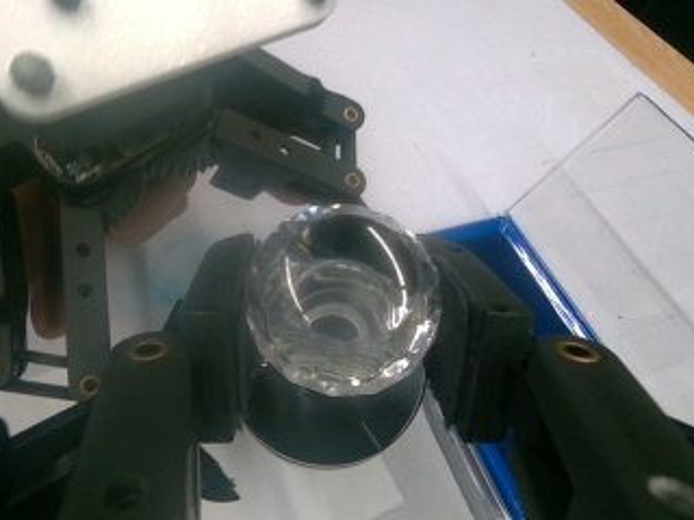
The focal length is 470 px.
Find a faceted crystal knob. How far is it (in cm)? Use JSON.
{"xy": [343, 313], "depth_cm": 8.8}
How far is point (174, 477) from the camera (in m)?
0.050
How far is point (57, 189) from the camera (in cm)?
12.3
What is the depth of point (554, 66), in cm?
38.1
